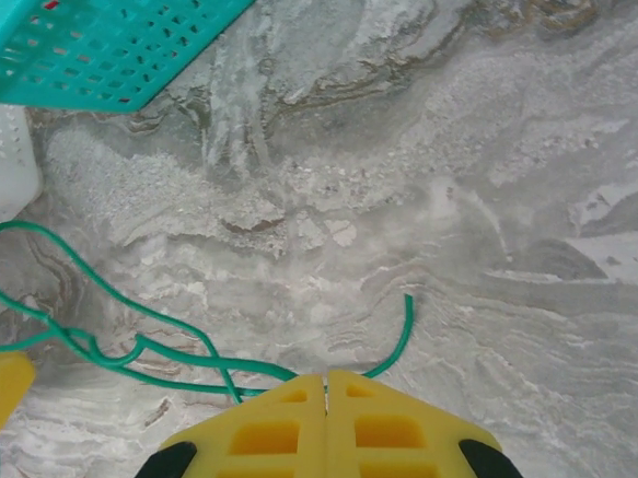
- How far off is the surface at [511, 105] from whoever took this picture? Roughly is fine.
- approx. 16 cm
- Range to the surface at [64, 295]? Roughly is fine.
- approx. 29 cm
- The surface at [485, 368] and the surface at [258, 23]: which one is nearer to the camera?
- the surface at [485, 368]
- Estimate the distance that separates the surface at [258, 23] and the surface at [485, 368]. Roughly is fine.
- approx. 21 cm
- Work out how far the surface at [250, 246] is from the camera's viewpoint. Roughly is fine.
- approx. 22 cm
